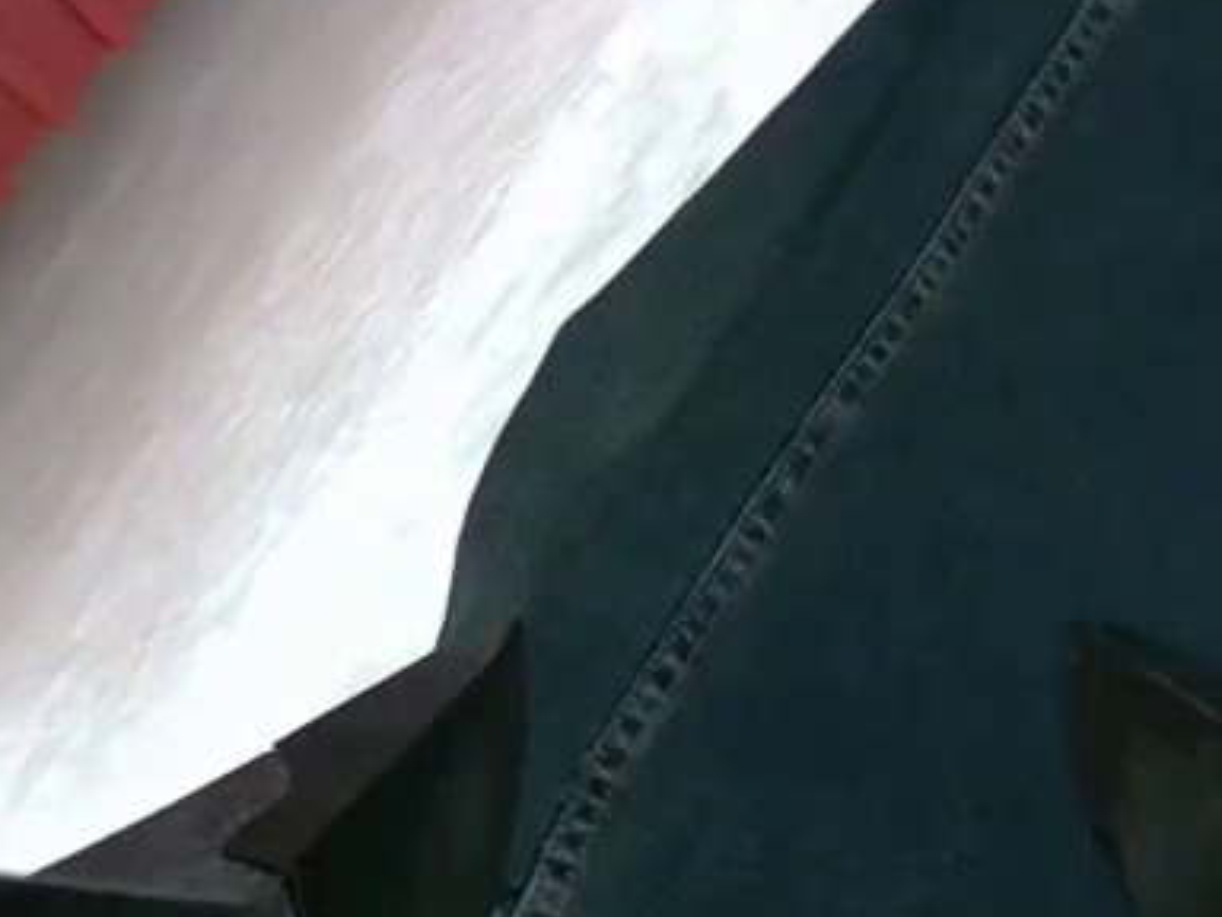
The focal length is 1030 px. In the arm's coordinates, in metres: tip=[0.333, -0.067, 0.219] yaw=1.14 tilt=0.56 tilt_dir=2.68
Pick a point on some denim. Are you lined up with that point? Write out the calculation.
Denim: pixel (1150, 323)
Going straight down, the gripper lands at: (726, 699)
Error right in the image: about 0.127 m
Error up in the image: about 0.107 m
Image right, in the arm's axes = (cos(yaw), sin(yaw)) = (cos(1.14), sin(1.14)) = (0.418, 0.909)
Image up, in the arm's axes = (-sin(yaw), cos(yaw)) = (-0.909, 0.418)
Move = error right * image right + error up * image up = 0.127 * (0.418, 0.909) + 0.107 * (-0.909, 0.418) = (-0.044, 0.160) m
New position = tip + move = (0.333, -0.067) + (-0.044, 0.160) = (0.289, 0.093) m
Length of the move = sqrt((-0.044)^2 + 0.160^2) = 0.166 m
Lined up (within 0.02 m)? 0.166 >= 0.02, so no
